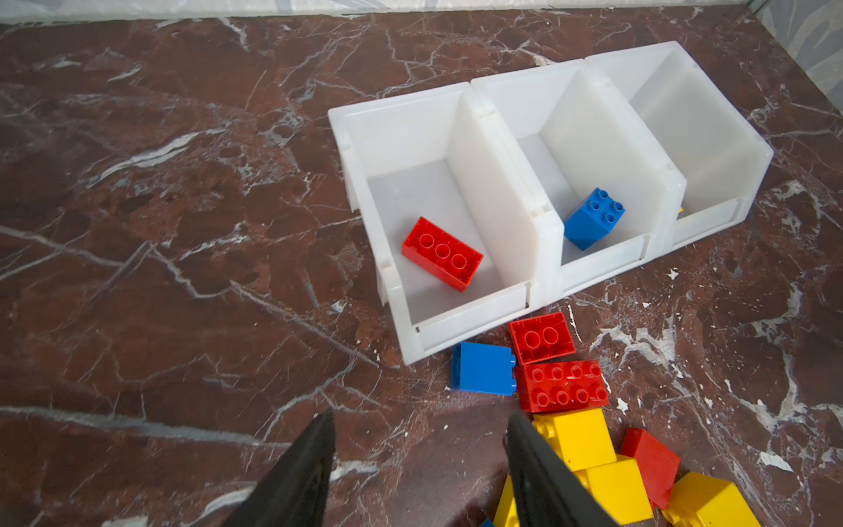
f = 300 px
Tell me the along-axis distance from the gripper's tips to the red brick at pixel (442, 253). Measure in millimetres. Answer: That'd be 173mm.
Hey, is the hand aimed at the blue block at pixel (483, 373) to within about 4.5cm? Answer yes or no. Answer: no
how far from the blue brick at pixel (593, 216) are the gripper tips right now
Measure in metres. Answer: I estimate 0.245m.
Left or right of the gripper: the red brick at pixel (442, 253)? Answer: For the red brick at pixel (442, 253), it's right.
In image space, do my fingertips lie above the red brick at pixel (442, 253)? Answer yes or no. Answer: No.
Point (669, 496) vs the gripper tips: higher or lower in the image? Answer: In the image, point (669, 496) appears lower than the gripper tips.
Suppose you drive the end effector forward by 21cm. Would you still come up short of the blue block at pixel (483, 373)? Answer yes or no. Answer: no
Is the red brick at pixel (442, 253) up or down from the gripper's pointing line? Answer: To aim directly at the red brick at pixel (442, 253), the end effector must shift, in its own frame, down.
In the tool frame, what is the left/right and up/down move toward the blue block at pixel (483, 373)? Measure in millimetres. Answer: It's 48mm right and 77mm down in the gripper's frame.
